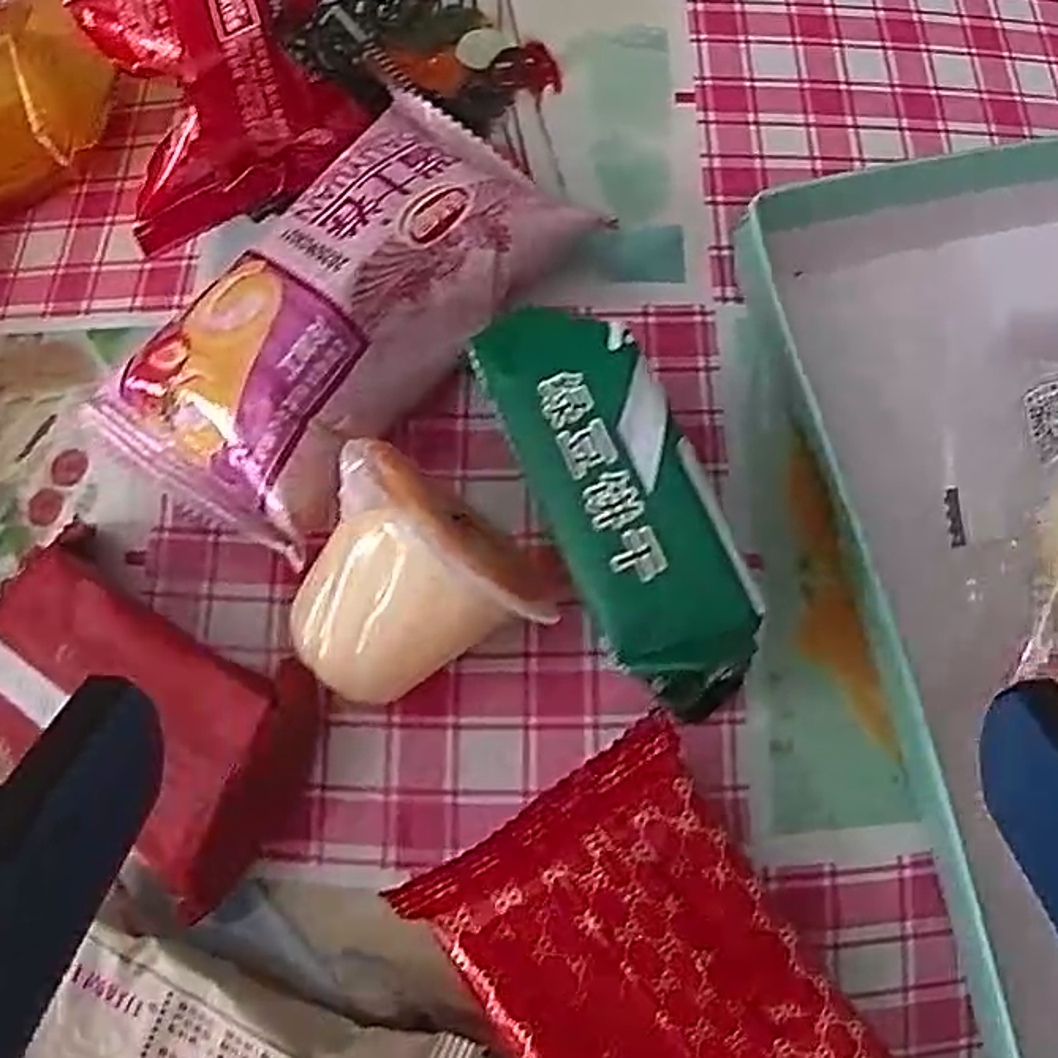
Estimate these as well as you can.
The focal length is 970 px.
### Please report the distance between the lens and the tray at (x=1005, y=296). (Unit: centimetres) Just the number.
21.9

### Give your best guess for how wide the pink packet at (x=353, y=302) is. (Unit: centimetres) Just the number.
4.7

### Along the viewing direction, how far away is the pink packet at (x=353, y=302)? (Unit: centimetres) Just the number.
18.2

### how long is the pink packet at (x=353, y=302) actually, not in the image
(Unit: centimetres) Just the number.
9.9

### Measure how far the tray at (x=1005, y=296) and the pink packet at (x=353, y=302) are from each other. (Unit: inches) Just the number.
6.0

